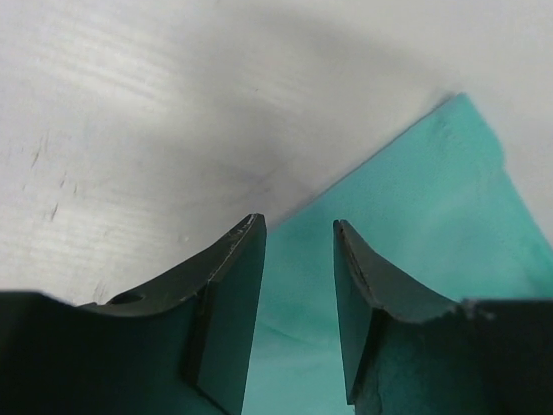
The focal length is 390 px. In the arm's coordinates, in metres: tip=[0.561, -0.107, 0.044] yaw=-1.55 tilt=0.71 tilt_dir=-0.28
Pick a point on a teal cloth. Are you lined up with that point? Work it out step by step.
Teal cloth: pixel (436, 204)
Going straight down, the gripper lands at: (285, 207)
Offset right in the image ~ 0.074 m
Offset up in the image ~ -0.003 m
Image right, in the arm's axes = (cos(yaw), sin(yaw)) = (cos(-1.55), sin(-1.55)) = (0.021, -1.000)
Image up, in the arm's axes = (-sin(yaw), cos(yaw)) = (1.000, 0.021)
Move = offset right * image right + offset up * image up = 0.074 * (0.021, -1.000) + (-0.003) * (1.000, 0.021) = (-0.001, -0.074) m
Goal = tip + move = (0.561, -0.107) + (-0.001, -0.074) = (0.560, -0.181) m
Distance to move = sqrt((-0.001)**2 + (-0.074)**2) = 0.074 m
Lined up (within 0.02 m)? 0.074 >= 0.02, so no
